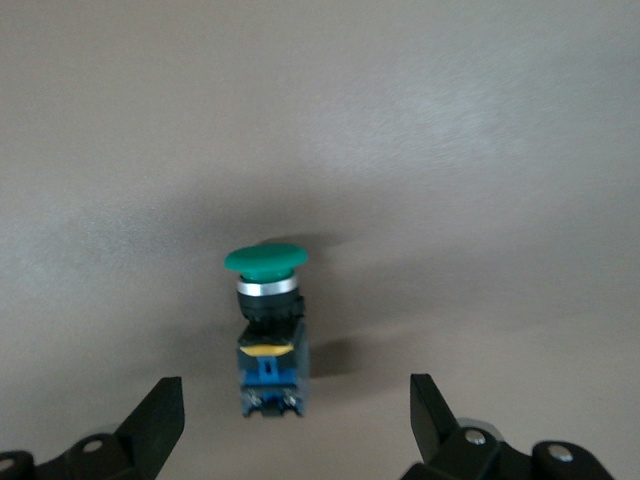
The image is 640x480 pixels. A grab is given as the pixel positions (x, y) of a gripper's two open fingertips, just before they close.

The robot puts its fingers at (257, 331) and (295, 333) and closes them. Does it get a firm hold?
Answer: No

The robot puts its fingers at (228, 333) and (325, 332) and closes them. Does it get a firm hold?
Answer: Yes

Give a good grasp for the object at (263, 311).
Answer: [[225, 323], [323, 321]]

